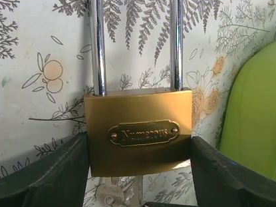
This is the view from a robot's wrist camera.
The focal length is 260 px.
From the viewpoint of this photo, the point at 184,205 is 6.7 inches away.
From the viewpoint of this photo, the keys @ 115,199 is 6.6 inches away.
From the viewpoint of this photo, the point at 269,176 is 10.4 inches away.
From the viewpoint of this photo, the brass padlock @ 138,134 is 5.3 inches away.
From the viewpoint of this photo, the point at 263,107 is 10.2 inches away.
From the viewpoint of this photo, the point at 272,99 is 9.9 inches away.
